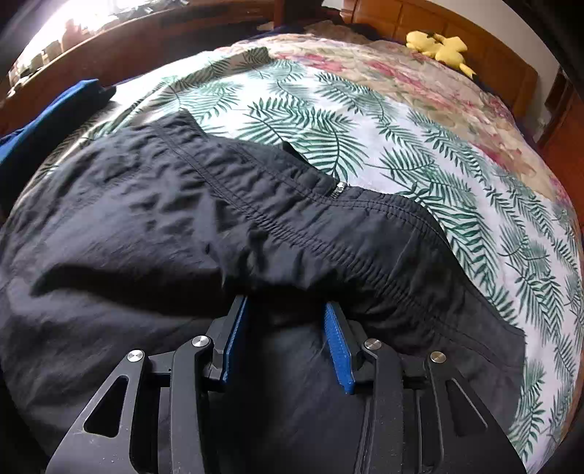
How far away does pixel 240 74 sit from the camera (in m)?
0.360

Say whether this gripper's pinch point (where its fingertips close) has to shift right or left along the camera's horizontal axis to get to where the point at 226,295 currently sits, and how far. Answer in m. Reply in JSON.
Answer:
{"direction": "left", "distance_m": 0.032}

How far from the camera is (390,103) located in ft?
1.136

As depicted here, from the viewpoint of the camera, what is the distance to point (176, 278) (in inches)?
4.27

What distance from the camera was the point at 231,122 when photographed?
0.844 ft

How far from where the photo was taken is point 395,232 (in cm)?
12.0

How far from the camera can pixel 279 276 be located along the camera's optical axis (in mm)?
113

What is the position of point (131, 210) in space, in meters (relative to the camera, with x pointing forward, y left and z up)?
(0.125, 0.103, 0.021)

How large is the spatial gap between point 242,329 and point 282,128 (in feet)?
0.799

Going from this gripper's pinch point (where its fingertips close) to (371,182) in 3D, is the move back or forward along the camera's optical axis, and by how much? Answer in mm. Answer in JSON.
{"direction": "forward", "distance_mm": 85}

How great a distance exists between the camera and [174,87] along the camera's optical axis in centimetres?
30.4

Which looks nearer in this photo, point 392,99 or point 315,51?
point 392,99

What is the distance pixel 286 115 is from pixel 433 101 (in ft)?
1.604

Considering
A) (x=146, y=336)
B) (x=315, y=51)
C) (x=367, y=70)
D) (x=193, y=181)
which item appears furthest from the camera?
(x=315, y=51)

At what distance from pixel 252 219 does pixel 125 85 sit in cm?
59.4

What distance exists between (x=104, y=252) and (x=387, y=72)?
0.810 meters

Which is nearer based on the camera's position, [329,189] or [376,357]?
[376,357]

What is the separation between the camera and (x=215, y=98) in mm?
298

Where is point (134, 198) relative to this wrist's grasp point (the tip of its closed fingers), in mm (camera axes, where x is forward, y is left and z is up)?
(2, 108, 67)

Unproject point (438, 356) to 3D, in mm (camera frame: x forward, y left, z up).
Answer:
(61, -57, -43)

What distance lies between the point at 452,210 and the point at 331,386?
0.229 meters

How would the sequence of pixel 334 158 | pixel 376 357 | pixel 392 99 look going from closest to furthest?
pixel 376 357 < pixel 334 158 < pixel 392 99

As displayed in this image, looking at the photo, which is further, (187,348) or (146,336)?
(146,336)

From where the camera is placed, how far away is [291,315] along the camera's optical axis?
0.117 m

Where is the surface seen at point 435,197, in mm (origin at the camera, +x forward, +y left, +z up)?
(213, -172, 51)

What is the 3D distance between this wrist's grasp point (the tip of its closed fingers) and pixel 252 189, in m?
0.078

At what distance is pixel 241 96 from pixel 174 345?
355mm
